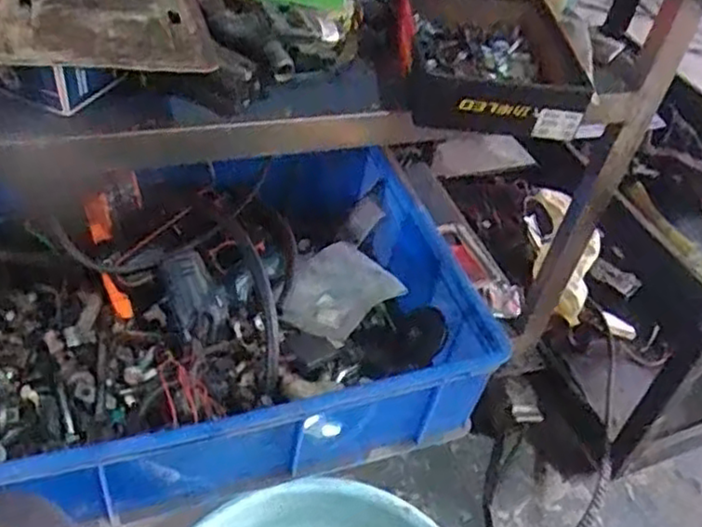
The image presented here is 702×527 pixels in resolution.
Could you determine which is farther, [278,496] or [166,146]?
[278,496]

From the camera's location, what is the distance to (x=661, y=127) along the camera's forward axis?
1.00 metres

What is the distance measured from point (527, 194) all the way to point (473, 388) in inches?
23.14

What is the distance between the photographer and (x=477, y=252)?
1.12 metres

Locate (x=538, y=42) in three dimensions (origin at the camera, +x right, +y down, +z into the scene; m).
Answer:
(0.197, -0.232, 0.740)

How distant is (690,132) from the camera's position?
1019mm

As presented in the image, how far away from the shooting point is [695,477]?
3.636 ft

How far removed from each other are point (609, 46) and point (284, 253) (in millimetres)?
449

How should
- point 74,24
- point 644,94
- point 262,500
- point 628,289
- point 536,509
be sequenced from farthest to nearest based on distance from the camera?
point 628,289 > point 536,509 > point 262,500 > point 644,94 > point 74,24

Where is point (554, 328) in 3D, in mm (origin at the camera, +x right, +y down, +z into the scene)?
(324, 104, 1120)

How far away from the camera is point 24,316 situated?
35.32 inches

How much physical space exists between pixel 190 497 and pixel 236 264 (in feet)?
0.96

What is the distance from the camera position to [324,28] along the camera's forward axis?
64.3 centimetres

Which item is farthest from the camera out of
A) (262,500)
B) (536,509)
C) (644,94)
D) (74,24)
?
(536,509)

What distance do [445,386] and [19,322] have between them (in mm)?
545

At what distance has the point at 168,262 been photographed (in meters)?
0.88

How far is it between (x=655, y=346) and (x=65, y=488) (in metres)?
0.91

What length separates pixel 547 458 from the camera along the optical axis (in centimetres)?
109.7

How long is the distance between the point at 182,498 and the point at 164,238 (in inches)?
12.91

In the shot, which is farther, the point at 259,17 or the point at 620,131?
the point at 620,131

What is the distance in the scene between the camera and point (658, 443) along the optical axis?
1.05 meters

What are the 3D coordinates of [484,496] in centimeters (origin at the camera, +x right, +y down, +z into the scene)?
(20.0, 34.9, 104.8)

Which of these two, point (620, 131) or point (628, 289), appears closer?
point (620, 131)
